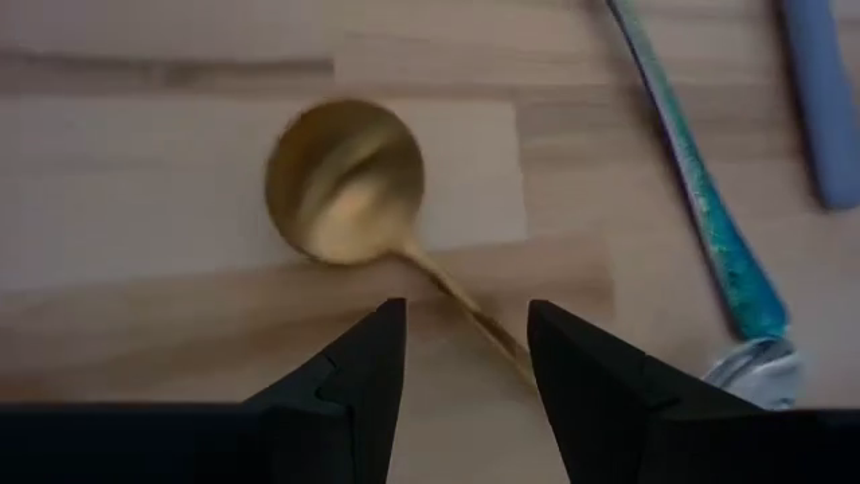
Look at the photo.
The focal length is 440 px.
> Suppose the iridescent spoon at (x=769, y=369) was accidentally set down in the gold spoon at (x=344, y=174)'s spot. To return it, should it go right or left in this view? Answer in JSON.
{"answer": "right"}
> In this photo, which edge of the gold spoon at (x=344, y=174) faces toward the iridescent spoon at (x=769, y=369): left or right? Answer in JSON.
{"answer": "right"}
